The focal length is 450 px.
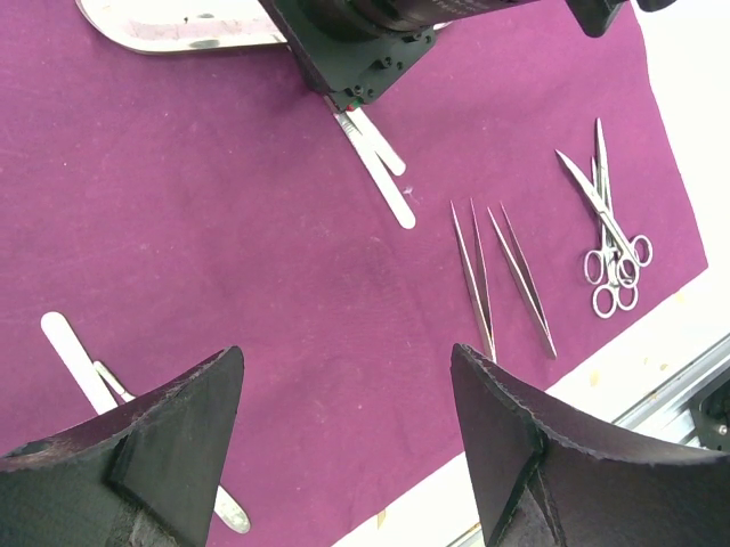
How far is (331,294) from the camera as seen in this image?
29.0cm

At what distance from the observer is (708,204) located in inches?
16.89

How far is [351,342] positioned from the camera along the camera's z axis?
0.967 ft

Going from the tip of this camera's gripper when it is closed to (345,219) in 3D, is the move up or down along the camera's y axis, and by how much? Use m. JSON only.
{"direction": "up", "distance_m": 0.063}

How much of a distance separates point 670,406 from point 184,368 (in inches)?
16.59

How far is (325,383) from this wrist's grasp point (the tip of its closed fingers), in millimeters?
149

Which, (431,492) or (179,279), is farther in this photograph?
(431,492)

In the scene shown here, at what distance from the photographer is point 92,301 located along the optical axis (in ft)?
0.789

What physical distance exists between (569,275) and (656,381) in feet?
0.477

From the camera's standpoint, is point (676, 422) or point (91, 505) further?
point (676, 422)

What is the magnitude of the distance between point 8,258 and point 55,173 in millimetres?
50

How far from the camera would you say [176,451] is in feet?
0.308

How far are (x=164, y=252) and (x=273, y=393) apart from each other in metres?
0.106

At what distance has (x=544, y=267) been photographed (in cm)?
35.4

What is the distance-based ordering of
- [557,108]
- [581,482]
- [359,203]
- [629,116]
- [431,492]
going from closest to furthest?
[581,482] → [359,203] → [431,492] → [557,108] → [629,116]

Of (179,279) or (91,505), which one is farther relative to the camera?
(179,279)

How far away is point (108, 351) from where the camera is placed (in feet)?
0.799

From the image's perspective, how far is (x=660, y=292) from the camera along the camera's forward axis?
40.3cm

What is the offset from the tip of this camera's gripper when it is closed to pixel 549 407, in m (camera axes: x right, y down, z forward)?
(0.045, 0.002, -0.057)

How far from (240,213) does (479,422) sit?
0.667ft

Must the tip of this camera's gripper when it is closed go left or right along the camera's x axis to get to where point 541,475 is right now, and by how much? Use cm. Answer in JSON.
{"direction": "right", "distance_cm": 3.7}

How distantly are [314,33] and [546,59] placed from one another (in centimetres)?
25.0

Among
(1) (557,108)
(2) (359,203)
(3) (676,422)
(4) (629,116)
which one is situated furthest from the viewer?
(3) (676,422)

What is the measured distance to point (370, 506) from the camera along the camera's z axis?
0.983 feet

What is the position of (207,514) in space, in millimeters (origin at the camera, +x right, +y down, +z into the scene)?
(-42, 60, 112)

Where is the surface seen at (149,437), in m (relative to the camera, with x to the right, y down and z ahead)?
(-0.042, 0.030, 0.082)

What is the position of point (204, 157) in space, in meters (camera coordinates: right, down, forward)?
(-0.099, -0.070, 0.261)
